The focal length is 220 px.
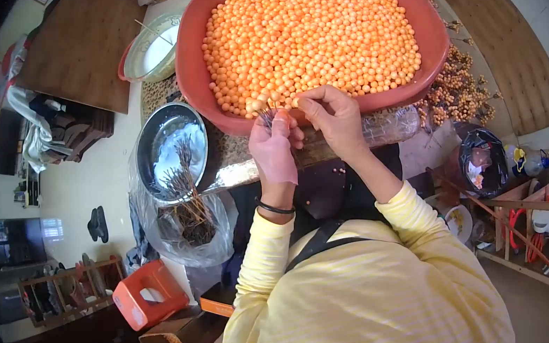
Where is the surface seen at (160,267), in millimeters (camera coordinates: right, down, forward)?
(-605, 488, 928)

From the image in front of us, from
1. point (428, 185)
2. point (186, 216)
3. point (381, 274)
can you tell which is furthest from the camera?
point (186, 216)

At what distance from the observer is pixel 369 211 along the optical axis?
435mm

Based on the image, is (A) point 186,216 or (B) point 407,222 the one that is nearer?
(B) point 407,222

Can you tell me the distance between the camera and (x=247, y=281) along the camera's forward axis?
324 mm

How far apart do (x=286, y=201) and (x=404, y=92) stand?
0.276 m

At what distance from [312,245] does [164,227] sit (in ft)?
2.233

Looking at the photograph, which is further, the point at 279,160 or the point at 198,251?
the point at 198,251

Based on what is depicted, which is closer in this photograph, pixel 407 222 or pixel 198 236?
pixel 407 222

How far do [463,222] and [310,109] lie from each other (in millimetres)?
788

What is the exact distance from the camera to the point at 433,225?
272 millimetres

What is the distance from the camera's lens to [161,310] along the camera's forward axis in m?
0.786

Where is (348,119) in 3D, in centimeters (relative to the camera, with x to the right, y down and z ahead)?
(10.0, -7.2, 27.7)

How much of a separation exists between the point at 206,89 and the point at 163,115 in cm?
13.2

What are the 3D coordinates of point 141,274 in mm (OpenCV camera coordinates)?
(-682, 497, 841)

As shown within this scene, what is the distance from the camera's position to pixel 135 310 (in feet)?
2.227

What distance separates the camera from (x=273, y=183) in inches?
11.61

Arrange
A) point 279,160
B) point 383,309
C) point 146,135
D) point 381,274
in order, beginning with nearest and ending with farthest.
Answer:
point 383,309, point 381,274, point 279,160, point 146,135

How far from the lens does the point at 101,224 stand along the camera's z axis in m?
1.149

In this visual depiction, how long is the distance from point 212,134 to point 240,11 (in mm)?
274

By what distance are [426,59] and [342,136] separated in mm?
248

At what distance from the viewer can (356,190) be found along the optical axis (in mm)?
463

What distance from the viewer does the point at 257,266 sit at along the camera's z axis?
0.321 meters
